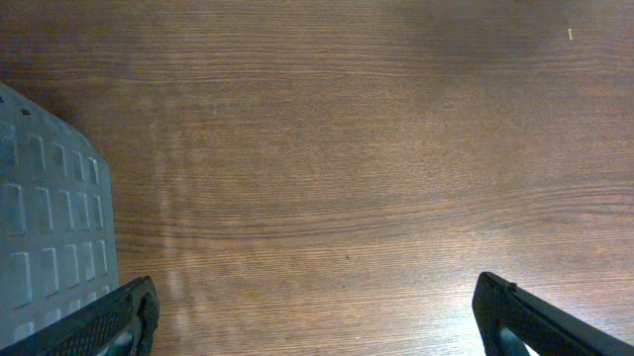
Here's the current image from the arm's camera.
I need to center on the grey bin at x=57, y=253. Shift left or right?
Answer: left
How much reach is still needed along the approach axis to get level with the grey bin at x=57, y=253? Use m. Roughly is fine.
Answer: 0.10
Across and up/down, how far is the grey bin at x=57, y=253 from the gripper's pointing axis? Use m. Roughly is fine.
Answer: left: 0.17 / down: 0.07
